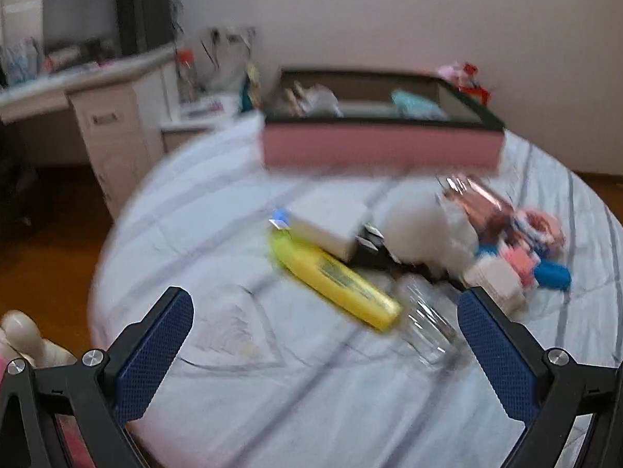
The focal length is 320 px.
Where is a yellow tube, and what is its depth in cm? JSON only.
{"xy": [317, 268], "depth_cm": 20.5}
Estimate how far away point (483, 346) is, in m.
0.09
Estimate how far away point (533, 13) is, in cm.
120.0
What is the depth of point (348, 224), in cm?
21.4
